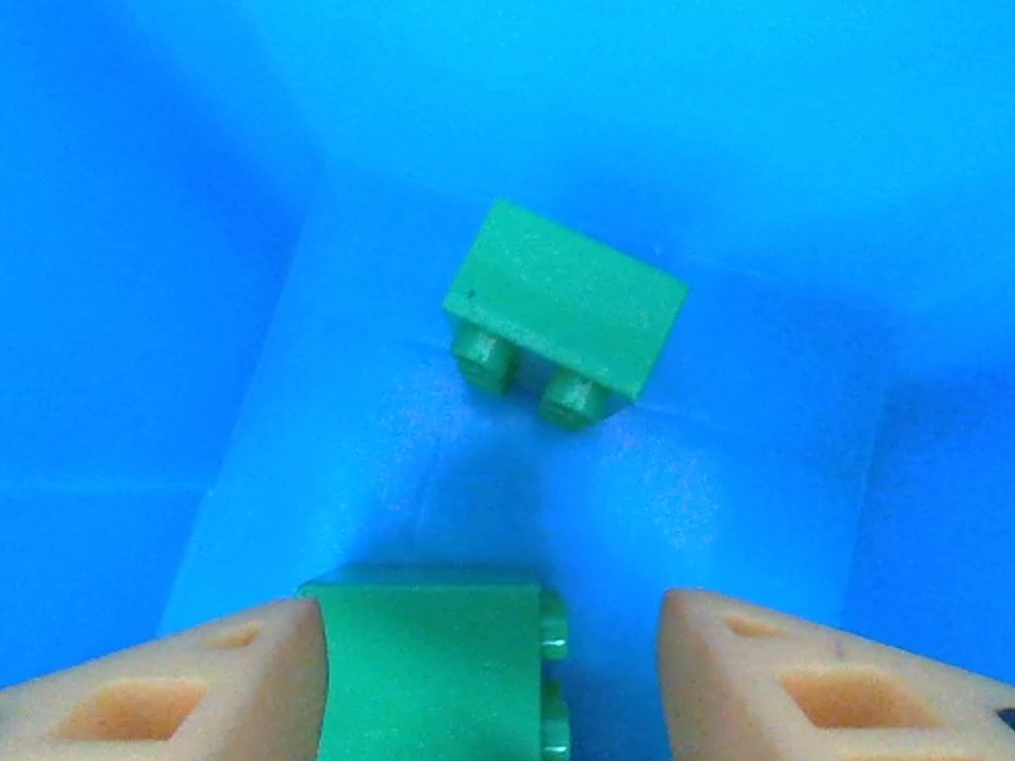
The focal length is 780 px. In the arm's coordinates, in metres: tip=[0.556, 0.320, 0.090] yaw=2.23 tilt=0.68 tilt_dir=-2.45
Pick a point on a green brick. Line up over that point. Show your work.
Green brick: pixel (433, 682)
Spot straight below the gripper: (497, 608)
Gap right in the image ≈ -0.010 m
Gap up in the image ≈ -0.010 m
Image right, in the arm's axes = (cos(yaw), sin(yaw)) = (cos(2.23), sin(2.23)) = (-0.612, 0.790)
Image up, in the arm's axes = (-sin(yaw), cos(yaw)) = (-0.790, -0.612)
Move = gap right * image right + gap up * image up = -0.010 * (-0.612, 0.790) + (-0.010) * (-0.790, -0.612) = (0.014, -0.002) m
New position = tip + move = (0.556, 0.320) + (0.014, -0.002) = (0.570, 0.318) m
Distance to move = sqrt(0.014^2 + (-0.002)^2) = 0.014 m
Lined up already (within 0.02 m)? 0.014 < 0.02, so yes
